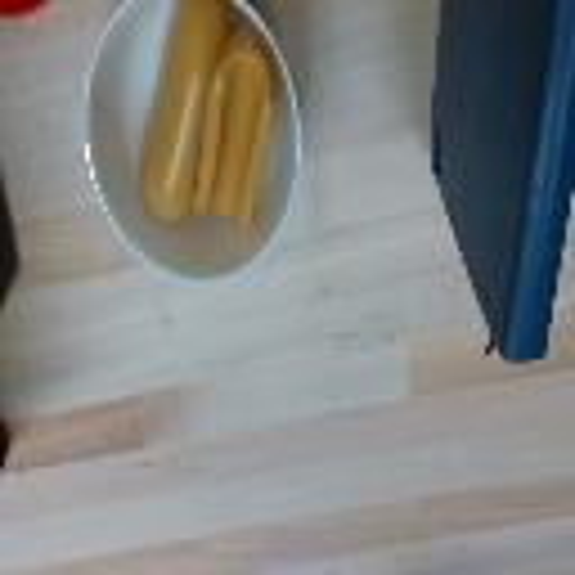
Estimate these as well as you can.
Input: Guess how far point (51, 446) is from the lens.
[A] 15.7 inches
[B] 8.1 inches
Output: [A]
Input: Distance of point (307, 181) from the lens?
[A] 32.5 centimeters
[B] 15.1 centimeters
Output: [A]
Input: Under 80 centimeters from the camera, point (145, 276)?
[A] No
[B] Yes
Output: [B]
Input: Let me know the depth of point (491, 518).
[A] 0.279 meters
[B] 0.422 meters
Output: [B]
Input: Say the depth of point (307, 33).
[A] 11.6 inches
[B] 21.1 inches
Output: [A]
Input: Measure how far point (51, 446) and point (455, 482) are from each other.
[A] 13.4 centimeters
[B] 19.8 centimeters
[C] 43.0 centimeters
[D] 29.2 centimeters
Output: [D]
